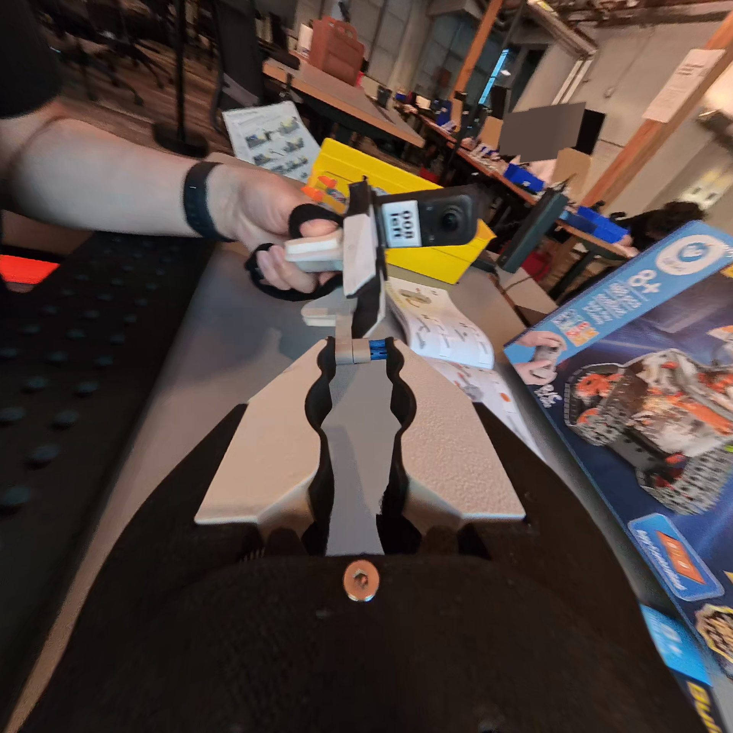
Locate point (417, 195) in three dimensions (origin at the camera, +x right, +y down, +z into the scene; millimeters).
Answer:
(43, -144, 260)

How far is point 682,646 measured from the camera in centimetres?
22.3

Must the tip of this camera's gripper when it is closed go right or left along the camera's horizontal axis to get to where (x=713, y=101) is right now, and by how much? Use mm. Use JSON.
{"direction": "right", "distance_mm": 4339}

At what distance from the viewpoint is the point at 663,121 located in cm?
244.0

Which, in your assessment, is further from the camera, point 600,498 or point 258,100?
point 258,100

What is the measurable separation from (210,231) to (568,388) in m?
0.393

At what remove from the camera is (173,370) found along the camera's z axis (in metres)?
0.237

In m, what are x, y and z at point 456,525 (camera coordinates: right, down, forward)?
(0.018, 0.033, 0.063)

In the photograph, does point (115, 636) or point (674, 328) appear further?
point (674, 328)

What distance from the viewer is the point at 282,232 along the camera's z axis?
0.813 feet

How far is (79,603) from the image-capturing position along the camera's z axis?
13.9cm

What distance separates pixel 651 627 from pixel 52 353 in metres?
0.451

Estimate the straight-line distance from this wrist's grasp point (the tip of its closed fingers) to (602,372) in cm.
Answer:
29.4

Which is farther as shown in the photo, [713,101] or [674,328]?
[713,101]

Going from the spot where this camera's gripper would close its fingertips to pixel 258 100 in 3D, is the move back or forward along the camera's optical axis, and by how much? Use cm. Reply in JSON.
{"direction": "forward", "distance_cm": 146.6}

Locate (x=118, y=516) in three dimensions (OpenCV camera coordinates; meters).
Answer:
(-0.133, 0.081, 0.165)

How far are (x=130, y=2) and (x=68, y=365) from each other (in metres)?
4.968

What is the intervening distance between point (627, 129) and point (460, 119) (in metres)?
2.629

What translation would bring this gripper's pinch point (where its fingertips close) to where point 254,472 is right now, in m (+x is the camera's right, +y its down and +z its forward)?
(-0.025, 0.038, -0.080)

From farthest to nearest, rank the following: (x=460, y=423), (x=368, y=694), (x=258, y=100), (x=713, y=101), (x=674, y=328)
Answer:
(x=713, y=101) → (x=258, y=100) → (x=674, y=328) → (x=460, y=423) → (x=368, y=694)

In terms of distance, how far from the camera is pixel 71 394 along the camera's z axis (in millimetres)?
179

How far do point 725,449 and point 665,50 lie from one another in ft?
22.233

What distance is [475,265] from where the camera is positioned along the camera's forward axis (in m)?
0.672

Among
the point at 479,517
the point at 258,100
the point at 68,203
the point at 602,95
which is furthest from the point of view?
the point at 602,95

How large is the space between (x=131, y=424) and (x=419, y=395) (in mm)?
187

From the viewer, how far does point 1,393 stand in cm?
16.6

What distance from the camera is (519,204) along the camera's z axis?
8.114 feet
